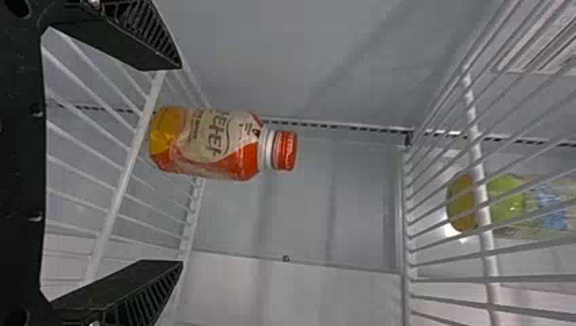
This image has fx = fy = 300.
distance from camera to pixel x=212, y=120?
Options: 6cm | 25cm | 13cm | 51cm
25cm
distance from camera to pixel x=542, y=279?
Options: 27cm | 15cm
15cm
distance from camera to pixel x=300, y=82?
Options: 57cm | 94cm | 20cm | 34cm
34cm
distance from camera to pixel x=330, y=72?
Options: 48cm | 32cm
32cm
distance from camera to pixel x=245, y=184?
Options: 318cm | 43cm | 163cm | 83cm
43cm
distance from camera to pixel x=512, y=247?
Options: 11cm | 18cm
18cm
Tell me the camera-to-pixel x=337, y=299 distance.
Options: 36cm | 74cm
36cm
